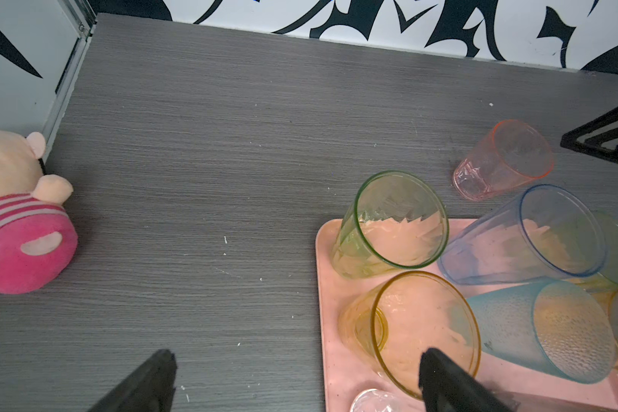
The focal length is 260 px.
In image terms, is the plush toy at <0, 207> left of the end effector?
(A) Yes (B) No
A
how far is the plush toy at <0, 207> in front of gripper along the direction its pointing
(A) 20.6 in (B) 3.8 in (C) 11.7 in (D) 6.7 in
D
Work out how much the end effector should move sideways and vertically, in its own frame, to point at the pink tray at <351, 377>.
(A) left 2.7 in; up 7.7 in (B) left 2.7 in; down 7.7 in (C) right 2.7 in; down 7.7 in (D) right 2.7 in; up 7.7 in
C
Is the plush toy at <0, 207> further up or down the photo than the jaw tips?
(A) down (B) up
B
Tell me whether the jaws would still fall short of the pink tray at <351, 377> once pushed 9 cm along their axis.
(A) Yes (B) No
A
